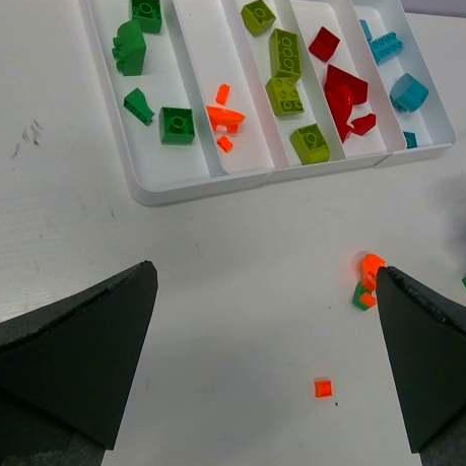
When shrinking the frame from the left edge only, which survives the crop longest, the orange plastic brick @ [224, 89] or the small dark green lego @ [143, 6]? The orange plastic brick
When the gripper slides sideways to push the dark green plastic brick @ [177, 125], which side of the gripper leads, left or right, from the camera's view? Left
